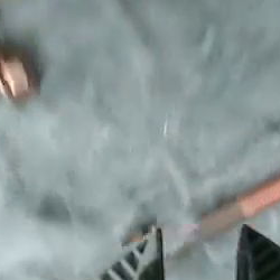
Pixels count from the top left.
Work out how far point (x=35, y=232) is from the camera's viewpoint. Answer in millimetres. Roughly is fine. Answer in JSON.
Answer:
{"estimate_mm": 191}
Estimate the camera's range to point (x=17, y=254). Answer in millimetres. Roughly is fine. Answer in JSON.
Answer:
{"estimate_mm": 193}
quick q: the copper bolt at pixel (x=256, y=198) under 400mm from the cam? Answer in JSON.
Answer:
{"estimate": true}
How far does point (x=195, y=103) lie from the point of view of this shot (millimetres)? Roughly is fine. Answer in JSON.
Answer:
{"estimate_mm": 176}
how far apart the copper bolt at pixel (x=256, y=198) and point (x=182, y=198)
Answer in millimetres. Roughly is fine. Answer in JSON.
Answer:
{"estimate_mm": 27}
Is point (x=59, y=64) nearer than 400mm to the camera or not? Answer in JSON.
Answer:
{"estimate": true}
